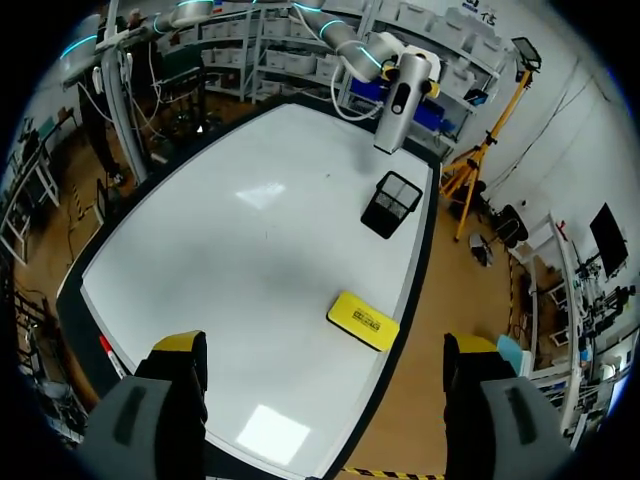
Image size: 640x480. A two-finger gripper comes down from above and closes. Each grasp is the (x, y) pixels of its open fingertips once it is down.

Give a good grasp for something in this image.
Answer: [[374, 188], [412, 216]]

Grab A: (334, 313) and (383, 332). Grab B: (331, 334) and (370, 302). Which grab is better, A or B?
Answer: B

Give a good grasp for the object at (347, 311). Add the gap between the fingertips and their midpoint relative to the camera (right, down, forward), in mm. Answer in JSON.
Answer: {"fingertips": [[341, 341], [371, 302]], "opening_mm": 82, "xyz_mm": [49, 119, 310]}

